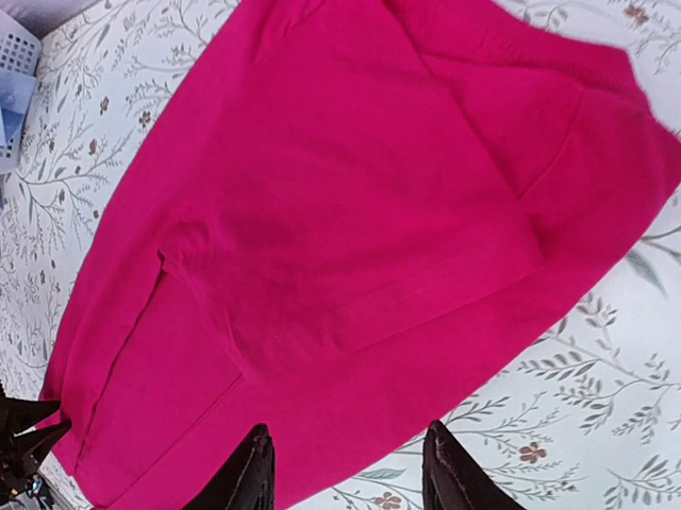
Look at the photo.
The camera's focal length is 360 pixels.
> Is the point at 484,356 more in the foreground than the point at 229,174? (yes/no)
yes
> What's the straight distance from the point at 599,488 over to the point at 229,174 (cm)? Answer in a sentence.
In the real scene, the point at 599,488 and the point at 229,174 are separated by 28.9 cm, point to point.
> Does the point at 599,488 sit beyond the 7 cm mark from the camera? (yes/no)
yes
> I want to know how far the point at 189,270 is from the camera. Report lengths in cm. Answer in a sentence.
The distance from the camera to the point at 189,270 is 21.8 cm.
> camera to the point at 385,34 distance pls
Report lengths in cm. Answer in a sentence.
By my estimate, the point at 385,34 is 17.2 cm from the camera.
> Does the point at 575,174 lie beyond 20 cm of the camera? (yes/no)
no
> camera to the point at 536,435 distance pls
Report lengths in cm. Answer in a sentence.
Measured from the camera, the point at 536,435 is 15.5 cm away.
